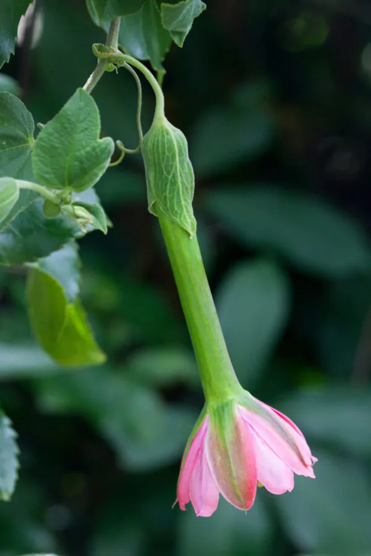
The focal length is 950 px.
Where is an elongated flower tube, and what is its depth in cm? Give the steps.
Location: (227, 412)
Edge pixels: (125, 57), (249, 508)
Span in pixels = √((249 - 125)² + (508 - 57)²) = 468 px
True span ≈ 14.1 cm
Depth = focal length × true span / span in pixels = 950 × 14.1 / 468 = 28.6 cm
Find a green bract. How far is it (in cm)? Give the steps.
Location: (169, 173)
Edge pixels: (157, 118), (191, 236)
Span in pixels = √((191 - 157)² + (236 - 118)²) = 123 px
True span ≈ 3.7 cm
Depth = focal length × true span / span in pixels = 950 × 3.7 / 123 = 28.6 cm
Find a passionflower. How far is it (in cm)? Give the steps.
Location: (241, 454)
Edge pixels: (178, 482), (299, 430)
Span in pixels = √((299 - 178)² + (482 - 430)²) = 132 px
True span ≈ 3.9 cm
Depth = focal length × true span / span in pixels = 950 × 3.9 / 132 = 28.1 cm
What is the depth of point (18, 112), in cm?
28.4
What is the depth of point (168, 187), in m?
0.288
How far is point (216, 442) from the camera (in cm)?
29.0
